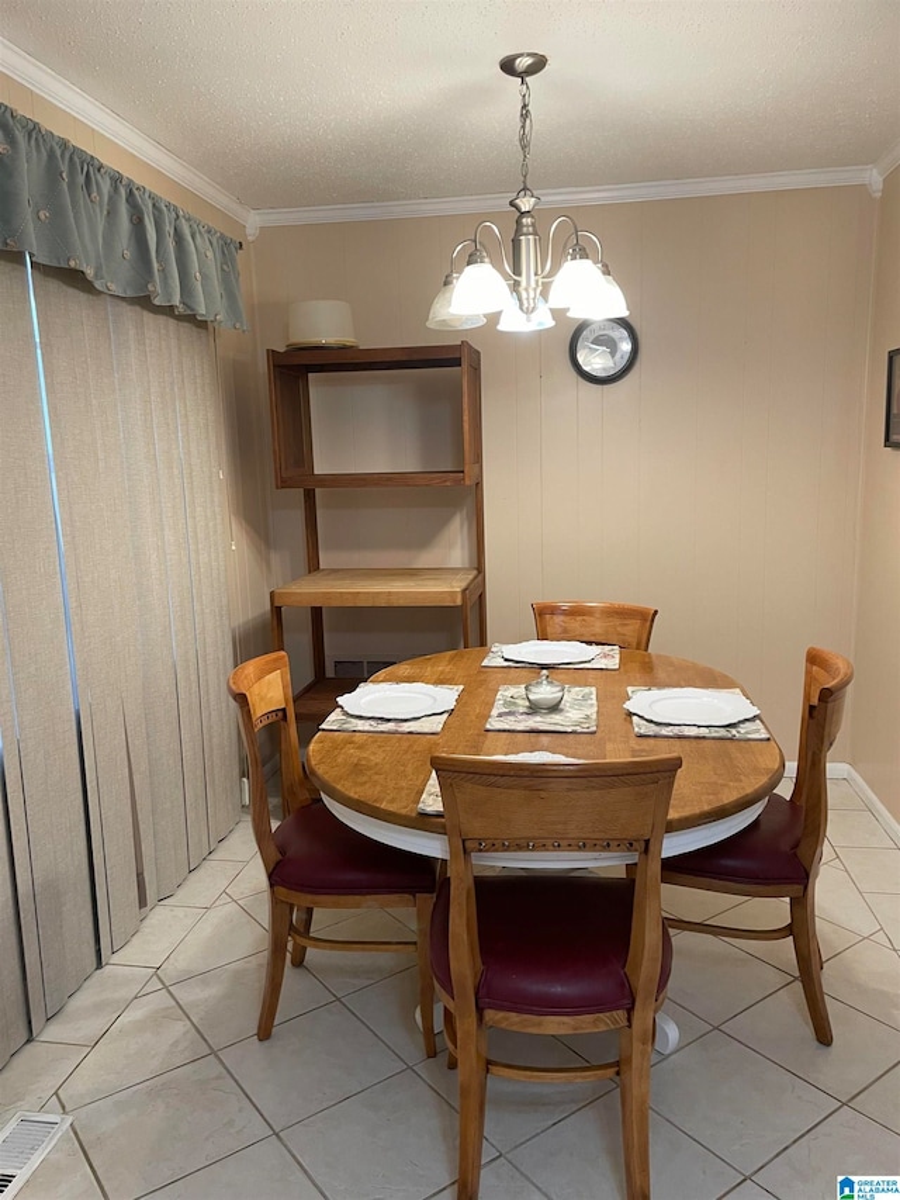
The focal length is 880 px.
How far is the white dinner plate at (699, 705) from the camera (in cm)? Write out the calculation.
Endpoints: (625, 707), (756, 707)
Physical size ≈ 33.0 cm
Apparent size = 756 - 625 = 131 px
Depth = focal length × physical size / apparent size = 880 × 33.0 / 131 = 221.7 cm
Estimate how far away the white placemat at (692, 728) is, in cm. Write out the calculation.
Endpoints: (627, 710), (760, 714)
Physical size ≈ 31.1 cm
Apparent size = √((760 - 627)² + (714 - 710)²) = 133 px
Depth = focal length × physical size / apparent size = 880 × 31.1 / 133 = 205.8 cm
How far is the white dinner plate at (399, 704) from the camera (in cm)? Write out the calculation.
Endpoints: (337, 701), (456, 701)
Physical size ≈ 31.5 cm
Apparent size = 456 - 337 = 119 px
Depth = focal length × physical size / apparent size = 880 × 31.5 / 119 = 232.9 cm
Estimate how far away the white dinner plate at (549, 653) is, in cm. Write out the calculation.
Endpoints: (499, 649), (599, 654)
Physical size ≈ 31.6 cm
Apparent size = √((599 - 499)² + (654 - 649)²) = 100 px
Depth = focal length × physical size / apparent size = 880 × 31.6 / 100 = 278.1 cm
